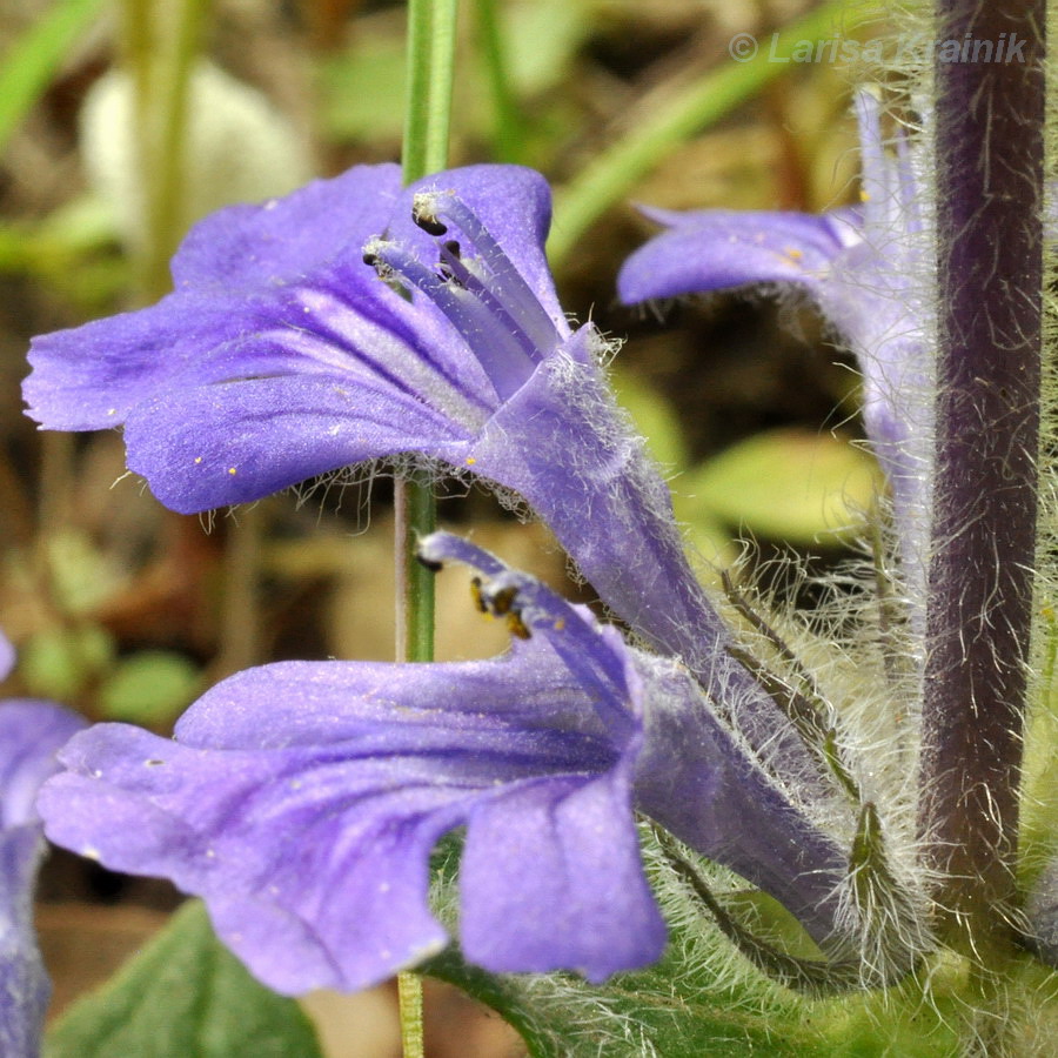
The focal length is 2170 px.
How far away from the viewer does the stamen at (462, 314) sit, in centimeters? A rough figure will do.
about 5 centimeters
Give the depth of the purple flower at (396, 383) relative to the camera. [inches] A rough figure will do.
about 2 inches
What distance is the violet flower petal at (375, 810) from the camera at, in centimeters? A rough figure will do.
about 4 centimeters
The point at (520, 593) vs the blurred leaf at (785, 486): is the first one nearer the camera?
yes
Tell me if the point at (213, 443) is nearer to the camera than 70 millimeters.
yes
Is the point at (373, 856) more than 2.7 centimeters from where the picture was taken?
yes
